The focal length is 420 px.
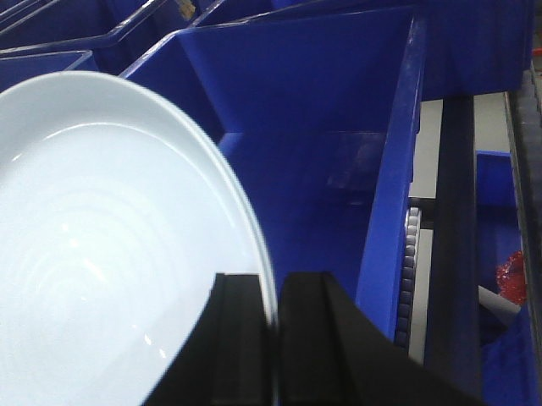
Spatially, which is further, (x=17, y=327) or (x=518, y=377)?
(x=518, y=377)

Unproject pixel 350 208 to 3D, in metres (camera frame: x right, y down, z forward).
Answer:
(0.096, 0.023, 0.497)

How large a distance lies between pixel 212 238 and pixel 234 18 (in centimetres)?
70.6

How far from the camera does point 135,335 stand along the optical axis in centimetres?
15.4

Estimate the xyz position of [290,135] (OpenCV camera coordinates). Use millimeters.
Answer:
(32, -83, 645)

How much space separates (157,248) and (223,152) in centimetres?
50.6

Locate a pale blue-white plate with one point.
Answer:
[111,255]

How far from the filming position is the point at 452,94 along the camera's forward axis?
0.581 metres

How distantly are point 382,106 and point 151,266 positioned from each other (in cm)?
48.5

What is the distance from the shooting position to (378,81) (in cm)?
56.0

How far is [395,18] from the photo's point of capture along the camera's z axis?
1.681 ft

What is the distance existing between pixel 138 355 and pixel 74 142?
0.273 feet

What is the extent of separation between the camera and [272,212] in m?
0.522

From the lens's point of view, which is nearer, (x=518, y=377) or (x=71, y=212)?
(x=71, y=212)

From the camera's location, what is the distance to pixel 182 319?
0.150m

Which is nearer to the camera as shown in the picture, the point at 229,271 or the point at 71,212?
the point at 229,271

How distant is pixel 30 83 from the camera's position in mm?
153

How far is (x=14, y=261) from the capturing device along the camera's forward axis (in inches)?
6.76

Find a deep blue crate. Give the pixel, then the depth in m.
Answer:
(322, 127), 0.625 m
